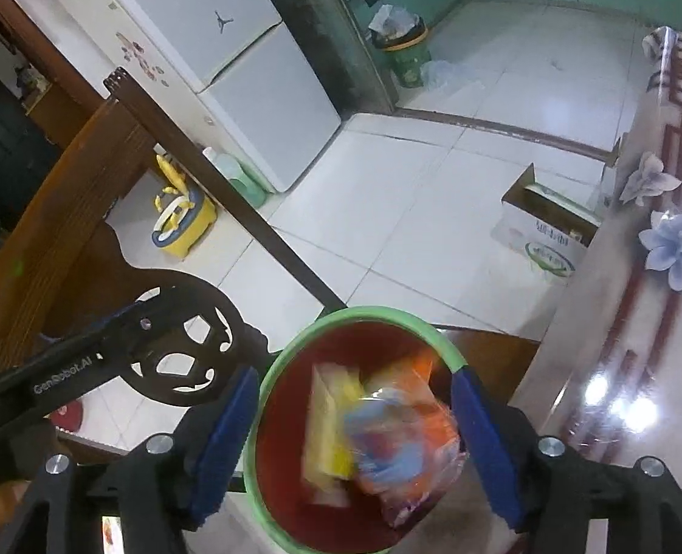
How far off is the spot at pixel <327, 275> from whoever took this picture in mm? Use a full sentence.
The spot at pixel <327, 275> appears at a camera distance of 1294 millimeters.
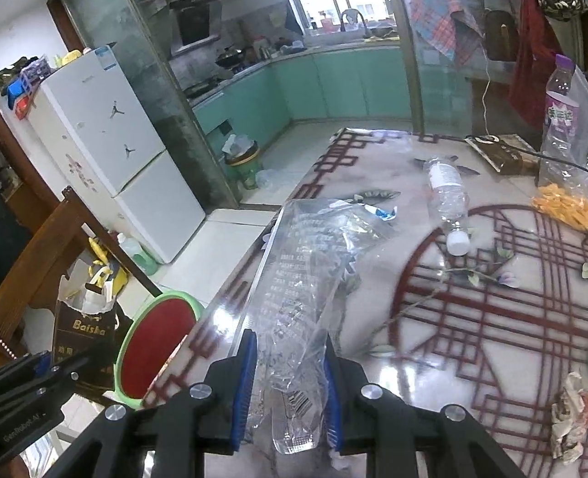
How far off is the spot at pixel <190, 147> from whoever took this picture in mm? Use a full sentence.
The spot at pixel <190, 147> appears at a camera distance of 1705 millimeters.
